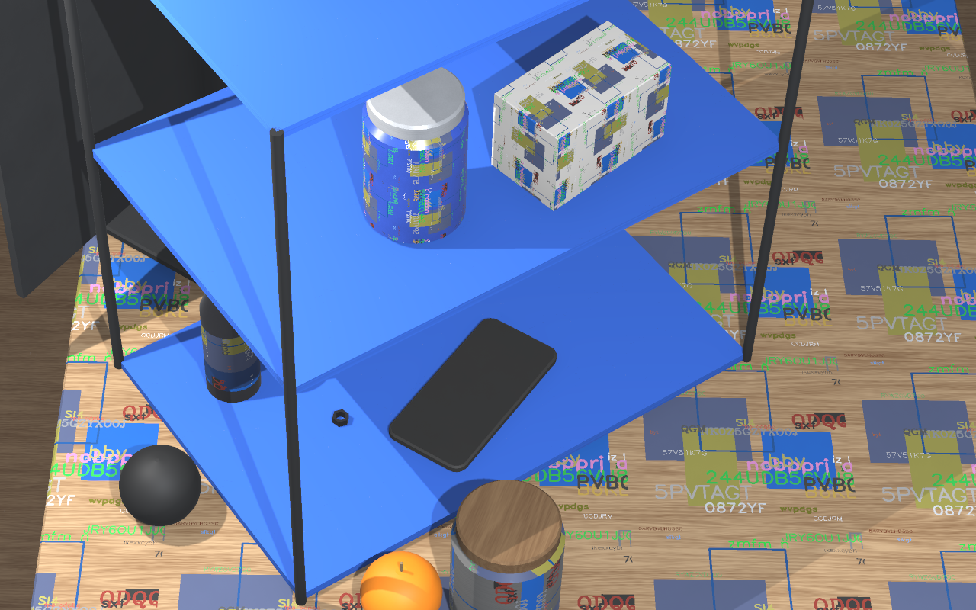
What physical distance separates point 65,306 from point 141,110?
1128 mm

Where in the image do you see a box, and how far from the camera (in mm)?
(579,114), 1779 mm

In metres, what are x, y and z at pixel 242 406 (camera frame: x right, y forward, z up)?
(-0.211, 2.014, -0.087)

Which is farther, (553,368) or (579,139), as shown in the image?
(553,368)

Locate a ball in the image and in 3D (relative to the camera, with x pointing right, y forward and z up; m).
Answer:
[159,485], at (-0.264, 1.891, -0.145)

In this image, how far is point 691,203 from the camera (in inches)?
86.71

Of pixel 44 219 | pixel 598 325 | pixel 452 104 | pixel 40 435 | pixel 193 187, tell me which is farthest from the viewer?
pixel 40 435

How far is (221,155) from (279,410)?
266 millimetres

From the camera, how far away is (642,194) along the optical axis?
183.5 cm

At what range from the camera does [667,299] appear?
2110mm

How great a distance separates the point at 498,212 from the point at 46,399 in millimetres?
1303

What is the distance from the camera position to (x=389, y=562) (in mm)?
1849

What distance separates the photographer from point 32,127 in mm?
1868

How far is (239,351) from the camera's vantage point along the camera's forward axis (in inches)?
77.48

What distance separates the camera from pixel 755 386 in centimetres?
205.7

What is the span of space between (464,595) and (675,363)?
0.339 meters

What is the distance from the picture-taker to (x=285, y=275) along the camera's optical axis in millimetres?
1595

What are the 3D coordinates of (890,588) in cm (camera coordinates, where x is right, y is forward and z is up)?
(32.9, 191.8, -23.1)

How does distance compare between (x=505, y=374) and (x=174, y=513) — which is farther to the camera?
(x=505, y=374)
